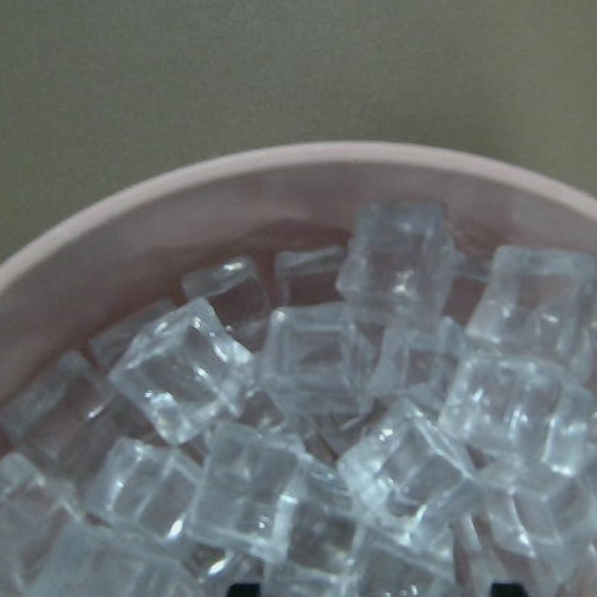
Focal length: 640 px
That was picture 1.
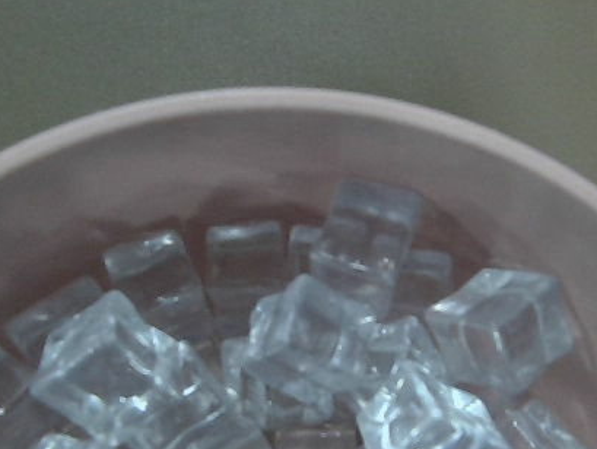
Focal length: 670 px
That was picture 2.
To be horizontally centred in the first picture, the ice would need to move right.
